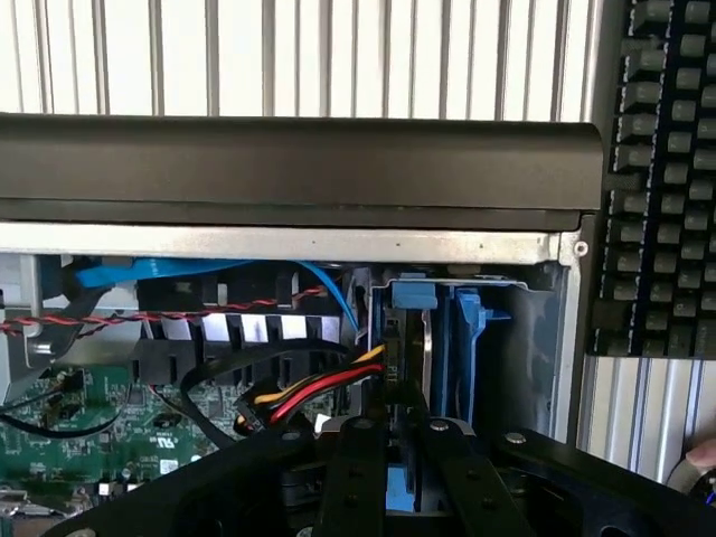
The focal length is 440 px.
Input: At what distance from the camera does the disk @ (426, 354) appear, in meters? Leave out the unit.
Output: 0.174
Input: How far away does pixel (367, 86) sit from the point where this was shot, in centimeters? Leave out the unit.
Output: 31.4
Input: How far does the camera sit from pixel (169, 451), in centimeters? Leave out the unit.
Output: 32.4
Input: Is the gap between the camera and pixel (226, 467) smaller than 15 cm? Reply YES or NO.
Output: YES
